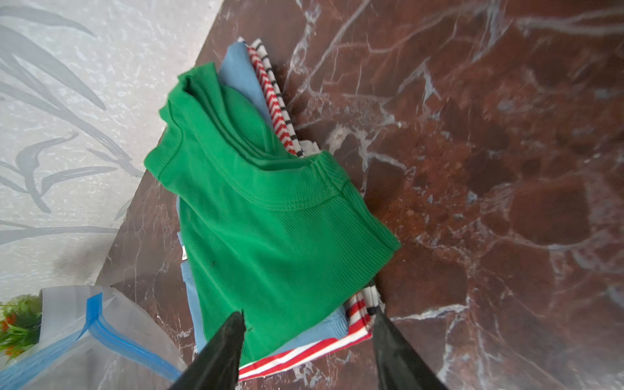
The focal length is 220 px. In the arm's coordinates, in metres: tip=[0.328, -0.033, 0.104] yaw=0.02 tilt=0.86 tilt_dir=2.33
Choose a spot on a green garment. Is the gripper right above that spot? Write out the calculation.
Green garment: at (287, 242)
Going straight down, the gripper lands at: (345, 300)
Error right in the image ≈ -0.037 m
Error up in the image ≈ 0.028 m
Image right, in the arm's axes = (cos(yaw), sin(yaw)) = (cos(0.02), sin(0.02)) = (1.000, 0.020)
Image up, in the arm's axes = (-sin(yaw), cos(yaw)) = (-0.020, 1.000)
Move = error right * image right + error up * image up = -0.037 * (1.000, 0.020) + 0.028 * (-0.020, 1.000) = (-0.038, 0.027) m
New position = tip + move = (0.328, -0.033) + (-0.038, 0.027) = (0.290, -0.006) m
Distance to move = sqrt((-0.038)^2 + 0.027^2) = 0.047 m
Lined up (within 0.02 m)? 0.047 >= 0.02, so no
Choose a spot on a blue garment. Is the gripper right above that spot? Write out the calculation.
Blue garment: at (237, 75)
Going straight down, the gripper lands at: (345, 300)
Error right in the image ≈ -0.121 m
Error up in the image ≈ 0.179 m
Image right, in the arm's axes = (cos(yaw), sin(yaw)) = (cos(0.02), sin(0.02)) = (1.000, 0.020)
Image up, in the arm's axes = (-sin(yaw), cos(yaw)) = (-0.020, 1.000)
Move = error right * image right + error up * image up = -0.121 * (1.000, 0.020) + 0.179 * (-0.020, 1.000) = (-0.125, 0.177) m
New position = tip + move = (0.328, -0.033) + (-0.125, 0.177) = (0.203, 0.144) m
Distance to move = sqrt((-0.125)^2 + 0.177^2) = 0.217 m
Lined up (within 0.02 m)? 0.217 >= 0.02, so no
